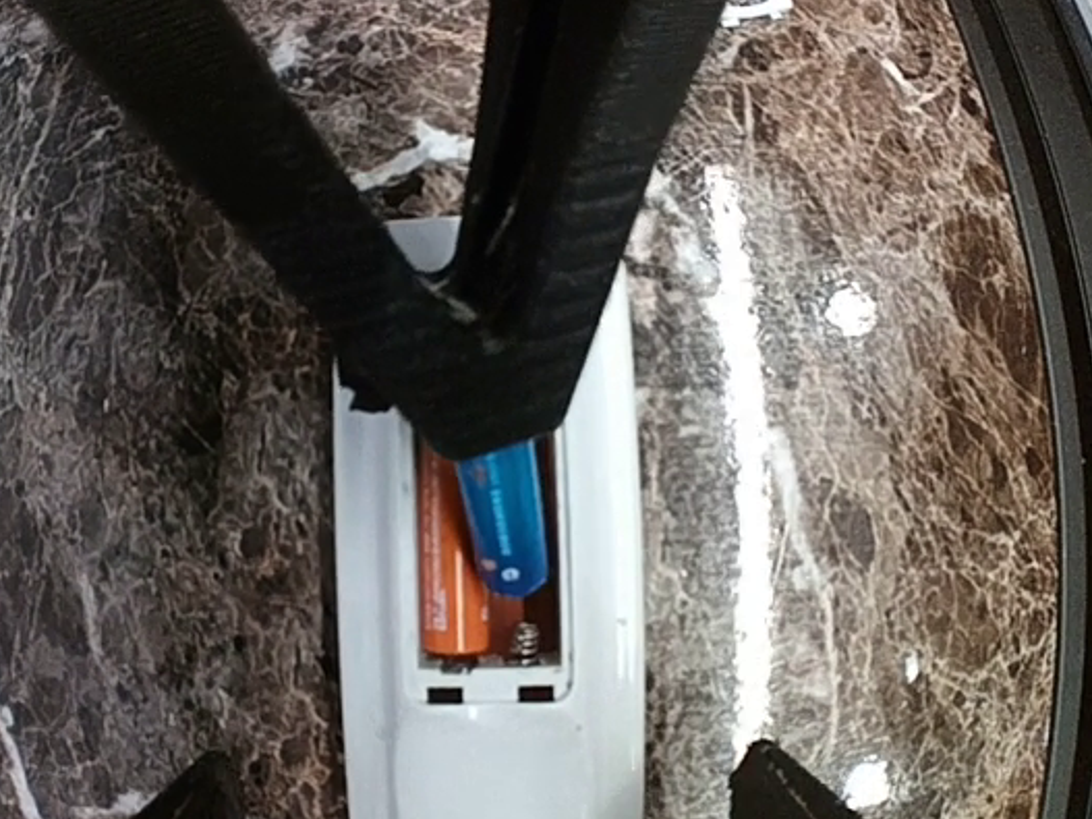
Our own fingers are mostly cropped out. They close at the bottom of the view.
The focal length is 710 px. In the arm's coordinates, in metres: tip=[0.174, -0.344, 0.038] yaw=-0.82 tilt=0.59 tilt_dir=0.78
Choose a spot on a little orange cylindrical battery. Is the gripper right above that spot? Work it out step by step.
Little orange cylindrical battery: at (456, 618)
Going straight down, the gripper lands at: (491, 778)
Offset right in the image ≈ -0.005 m
Offset up in the image ≈ 0.025 m
Image right, in the arm's axes = (cos(yaw), sin(yaw)) = (cos(-0.82), sin(-0.82)) = (0.682, -0.731)
Image up, in the arm's axes = (-sin(yaw), cos(yaw)) = (0.731, 0.682)
Move = offset right × image right + offset up × image up = -0.005 × (0.682, -0.731) + 0.025 × (0.731, 0.682) = (0.015, 0.021) m
New position = tip + move = (0.174, -0.344) + (0.015, 0.021) = (0.189, -0.323) m
Distance to move = √(0.015² + 0.021²) = 0.026 m
Lined up (within 0.02 m)? 0.026 ≥ 0.02, so no
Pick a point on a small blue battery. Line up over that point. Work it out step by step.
Small blue battery: at (502, 484)
Going straight down, the gripper lands at: (491, 778)
Offset right in the image ≈ 0.002 m
Offset up in the image ≈ 0.045 m
Image right, in the arm's axes = (cos(yaw), sin(yaw)) = (cos(-0.82), sin(-0.82)) = (0.682, -0.731)
Image up, in the arm's axes = (-sin(yaw), cos(yaw)) = (0.731, 0.682)
Move = offset right × image right + offset up × image up = 0.002 × (0.682, -0.731) + 0.045 × (0.731, 0.682) = (0.034, 0.029) m
New position = tip + move = (0.174, -0.344) + (0.034, 0.029) = (0.208, -0.315) m
Distance to move = √(0.034² + 0.029²) = 0.045 m
Lined up before the move (within 0.02 m)? 0.045 ≥ 0.02, so no
